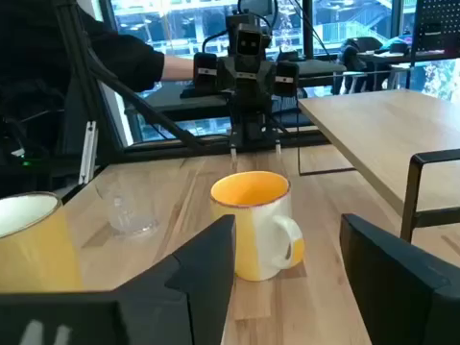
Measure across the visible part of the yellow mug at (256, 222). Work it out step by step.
Actual size ≈ 12.1 cm
Endpoints: (245, 172), (270, 277)
Apparent size = √((270 − 245)² + (277 − 172)²) = 108 px
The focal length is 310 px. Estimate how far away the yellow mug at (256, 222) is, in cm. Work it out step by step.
Depth = focal length × actual size / apparent size = 310 × 12.1 / 108 = 34.7 cm
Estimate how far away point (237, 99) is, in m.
0.672
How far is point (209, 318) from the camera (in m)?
0.073
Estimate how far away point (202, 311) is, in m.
0.067
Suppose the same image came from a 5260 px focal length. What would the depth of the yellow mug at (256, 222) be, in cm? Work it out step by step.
Depth = focal length × actual size / apparent size = 5260 × 12.1 / 108 = 589.3 cm
